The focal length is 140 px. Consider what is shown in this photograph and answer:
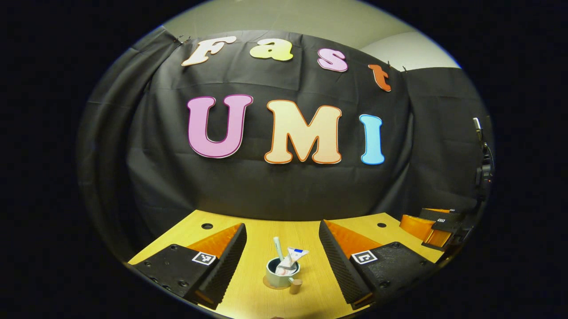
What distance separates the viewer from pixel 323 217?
65.9 cm

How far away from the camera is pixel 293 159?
61.5 centimetres

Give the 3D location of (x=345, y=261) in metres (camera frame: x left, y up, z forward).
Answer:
(-0.041, -0.075, 0.065)

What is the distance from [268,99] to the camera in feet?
1.927

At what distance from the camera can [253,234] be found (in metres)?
0.510

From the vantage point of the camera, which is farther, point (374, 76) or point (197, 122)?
point (374, 76)

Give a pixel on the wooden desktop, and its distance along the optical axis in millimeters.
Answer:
(261,230), 547 millimeters

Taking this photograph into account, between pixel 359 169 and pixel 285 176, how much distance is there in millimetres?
366

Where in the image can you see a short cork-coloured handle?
[295, 286]

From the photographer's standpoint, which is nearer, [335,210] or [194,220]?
[194,220]

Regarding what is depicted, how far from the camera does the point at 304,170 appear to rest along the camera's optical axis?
0.623 metres

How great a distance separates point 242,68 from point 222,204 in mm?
797

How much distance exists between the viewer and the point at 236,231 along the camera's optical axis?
0.380 ft

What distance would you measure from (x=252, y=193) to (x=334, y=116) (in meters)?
0.564

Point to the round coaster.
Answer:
[267, 284]

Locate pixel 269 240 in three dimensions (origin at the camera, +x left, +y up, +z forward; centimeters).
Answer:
(5.3, -34.7, 47.4)

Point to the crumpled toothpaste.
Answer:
(290,258)

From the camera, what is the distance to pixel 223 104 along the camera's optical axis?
1.811 feet

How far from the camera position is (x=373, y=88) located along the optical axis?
0.639 m

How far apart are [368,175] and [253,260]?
67.9 centimetres
